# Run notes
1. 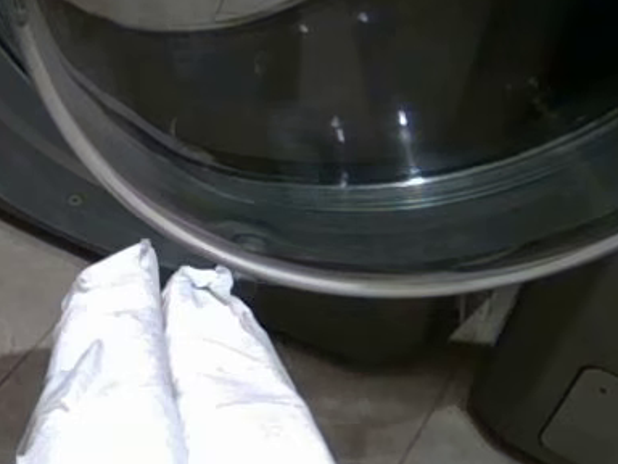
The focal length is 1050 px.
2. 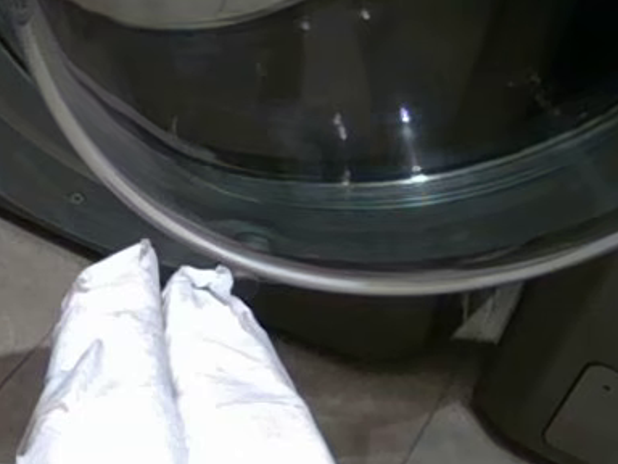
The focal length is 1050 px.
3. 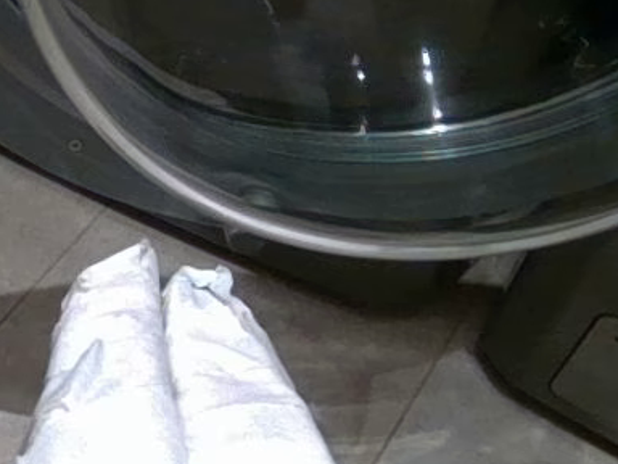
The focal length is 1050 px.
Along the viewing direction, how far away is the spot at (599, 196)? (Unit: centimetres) approximately 47.0 centimeters
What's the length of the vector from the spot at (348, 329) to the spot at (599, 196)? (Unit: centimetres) approximately 52.6 centimeters
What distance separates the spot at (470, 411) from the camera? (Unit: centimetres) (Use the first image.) approximately 99.6 centimeters
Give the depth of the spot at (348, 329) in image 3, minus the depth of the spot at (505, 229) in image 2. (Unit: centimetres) 46.9 centimeters
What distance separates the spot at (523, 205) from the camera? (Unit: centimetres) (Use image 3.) approximately 47.7 centimeters
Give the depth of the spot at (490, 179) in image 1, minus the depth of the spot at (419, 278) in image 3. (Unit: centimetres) -43.9 centimeters
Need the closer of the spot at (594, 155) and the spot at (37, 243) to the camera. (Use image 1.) the spot at (594, 155)
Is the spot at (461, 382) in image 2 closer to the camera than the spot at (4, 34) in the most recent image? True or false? false
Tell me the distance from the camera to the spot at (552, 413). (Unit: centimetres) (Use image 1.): approximately 90.6 centimeters
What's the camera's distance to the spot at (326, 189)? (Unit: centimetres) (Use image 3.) approximately 48.2 centimeters
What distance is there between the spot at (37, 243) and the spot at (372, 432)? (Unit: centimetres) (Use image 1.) approximately 39.2 centimeters
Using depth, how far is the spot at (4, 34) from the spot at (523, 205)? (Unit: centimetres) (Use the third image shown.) approximately 24.8 centimeters
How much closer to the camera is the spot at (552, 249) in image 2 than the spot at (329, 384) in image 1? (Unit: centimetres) 50.9 centimeters
